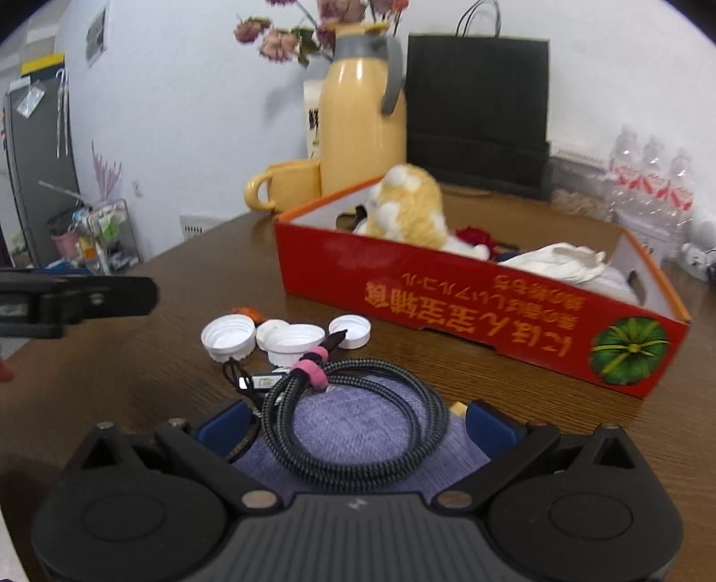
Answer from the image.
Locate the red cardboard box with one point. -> (448, 295)
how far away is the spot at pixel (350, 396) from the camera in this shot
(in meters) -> 0.176 metres.
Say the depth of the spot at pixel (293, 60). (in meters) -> 0.634 metres.
